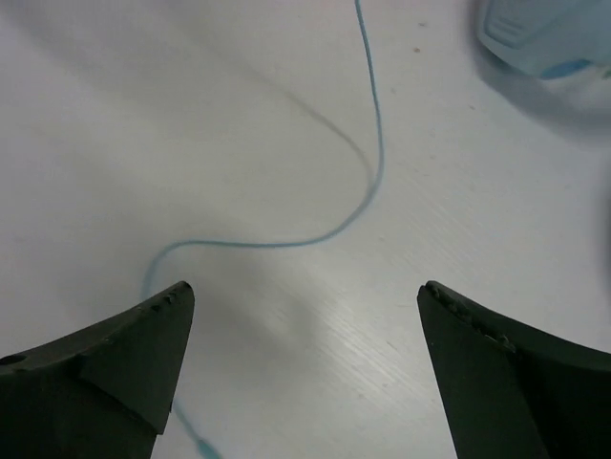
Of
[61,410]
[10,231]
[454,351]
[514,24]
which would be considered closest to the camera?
[61,410]

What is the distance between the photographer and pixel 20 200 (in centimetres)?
26.3

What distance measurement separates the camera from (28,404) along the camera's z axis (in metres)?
0.062

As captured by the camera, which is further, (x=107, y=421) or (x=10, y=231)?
(x=10, y=231)

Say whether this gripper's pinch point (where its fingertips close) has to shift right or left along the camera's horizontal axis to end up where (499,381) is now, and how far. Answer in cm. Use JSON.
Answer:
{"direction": "right", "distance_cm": 4.6}

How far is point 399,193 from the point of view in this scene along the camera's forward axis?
30.6 cm

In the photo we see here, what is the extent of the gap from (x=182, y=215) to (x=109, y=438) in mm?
207

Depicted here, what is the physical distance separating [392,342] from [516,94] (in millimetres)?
250

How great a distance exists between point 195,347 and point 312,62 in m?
0.244

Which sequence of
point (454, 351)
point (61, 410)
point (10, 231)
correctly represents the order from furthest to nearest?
1. point (10, 231)
2. point (454, 351)
3. point (61, 410)

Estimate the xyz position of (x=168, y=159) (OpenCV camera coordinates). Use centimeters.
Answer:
(-10.7, -5.5, 28.3)

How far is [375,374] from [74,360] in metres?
0.240

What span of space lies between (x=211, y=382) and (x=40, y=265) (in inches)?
5.66

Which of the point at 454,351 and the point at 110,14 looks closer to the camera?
the point at 454,351

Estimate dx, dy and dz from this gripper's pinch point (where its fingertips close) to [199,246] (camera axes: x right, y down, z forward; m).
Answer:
(-0.080, -0.013, 0.127)

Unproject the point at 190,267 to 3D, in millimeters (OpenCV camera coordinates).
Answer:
(-87, 25, 273)

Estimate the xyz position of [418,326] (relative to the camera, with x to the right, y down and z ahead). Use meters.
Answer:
(0.084, 0.073, 0.290)

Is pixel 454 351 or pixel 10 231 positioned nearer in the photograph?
pixel 454 351

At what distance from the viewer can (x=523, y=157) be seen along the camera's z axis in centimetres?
32.9

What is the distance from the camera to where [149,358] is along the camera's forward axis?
0.350 feet

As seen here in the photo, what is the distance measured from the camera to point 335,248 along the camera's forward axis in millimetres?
291

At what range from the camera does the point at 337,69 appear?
0.316 meters

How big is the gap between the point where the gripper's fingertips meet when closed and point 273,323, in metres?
0.136

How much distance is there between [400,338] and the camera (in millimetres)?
286

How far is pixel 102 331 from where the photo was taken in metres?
0.094

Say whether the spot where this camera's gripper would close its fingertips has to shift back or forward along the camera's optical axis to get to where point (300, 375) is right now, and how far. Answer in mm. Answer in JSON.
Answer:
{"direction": "forward", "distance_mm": 123}

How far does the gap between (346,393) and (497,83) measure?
0.297 metres
